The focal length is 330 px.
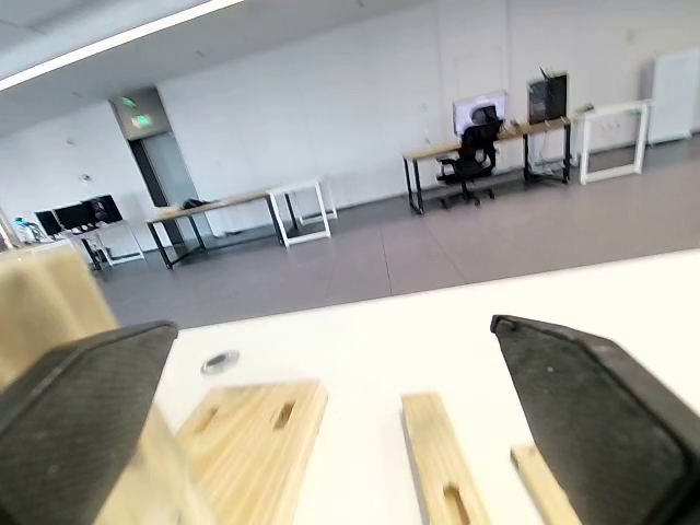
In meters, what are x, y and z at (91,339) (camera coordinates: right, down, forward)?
(-0.054, 0.011, 0.070)

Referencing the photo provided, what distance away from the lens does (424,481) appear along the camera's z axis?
0.244 metres

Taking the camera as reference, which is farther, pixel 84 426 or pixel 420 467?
pixel 420 467

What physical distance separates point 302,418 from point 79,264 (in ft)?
0.788

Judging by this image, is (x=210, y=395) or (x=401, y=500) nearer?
(x=401, y=500)

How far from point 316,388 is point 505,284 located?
1.045 feet

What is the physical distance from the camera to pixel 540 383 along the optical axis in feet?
0.257

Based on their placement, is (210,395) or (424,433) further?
(210,395)

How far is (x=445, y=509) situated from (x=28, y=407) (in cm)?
24.5

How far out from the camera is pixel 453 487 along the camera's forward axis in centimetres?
23.8

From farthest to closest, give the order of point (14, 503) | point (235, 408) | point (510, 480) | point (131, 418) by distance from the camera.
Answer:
point (235, 408)
point (510, 480)
point (131, 418)
point (14, 503)

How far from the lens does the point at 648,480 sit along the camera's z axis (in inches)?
2.03

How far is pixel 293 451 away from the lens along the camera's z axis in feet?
0.952

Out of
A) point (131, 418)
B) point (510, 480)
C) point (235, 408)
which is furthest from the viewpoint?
point (235, 408)

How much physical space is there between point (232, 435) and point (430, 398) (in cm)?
19.7

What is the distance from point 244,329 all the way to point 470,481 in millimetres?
444

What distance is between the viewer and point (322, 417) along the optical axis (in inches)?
13.56

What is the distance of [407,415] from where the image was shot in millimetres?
312

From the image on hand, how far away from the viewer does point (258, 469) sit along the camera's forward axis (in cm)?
28.0

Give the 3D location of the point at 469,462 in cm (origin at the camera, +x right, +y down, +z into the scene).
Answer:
(9.4, 13.6, 25.7)

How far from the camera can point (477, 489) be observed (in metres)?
0.231

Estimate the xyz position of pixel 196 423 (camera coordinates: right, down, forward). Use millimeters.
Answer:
(-163, 148, 357)
